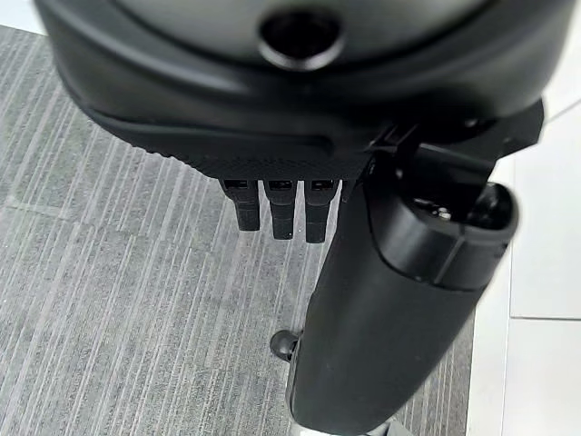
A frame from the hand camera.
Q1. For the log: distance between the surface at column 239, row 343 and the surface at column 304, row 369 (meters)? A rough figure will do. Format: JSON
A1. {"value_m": 0.51}

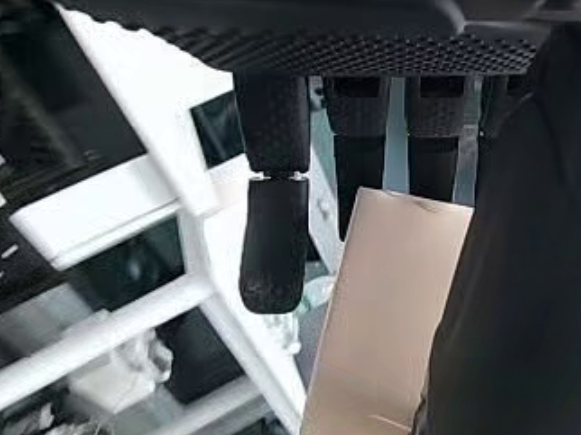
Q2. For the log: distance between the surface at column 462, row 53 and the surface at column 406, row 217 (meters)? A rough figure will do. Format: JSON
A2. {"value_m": 0.08}

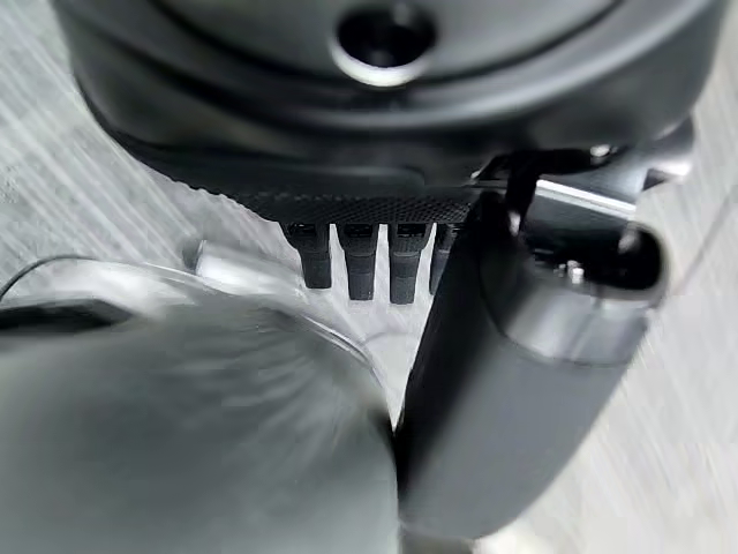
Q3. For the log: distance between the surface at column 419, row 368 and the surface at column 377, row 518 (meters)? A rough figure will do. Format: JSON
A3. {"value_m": 0.05}

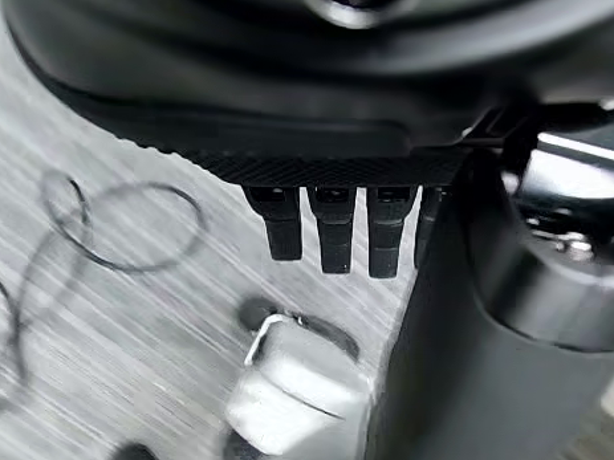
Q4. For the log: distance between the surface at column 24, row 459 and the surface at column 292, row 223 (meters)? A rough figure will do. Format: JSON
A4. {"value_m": 0.66}

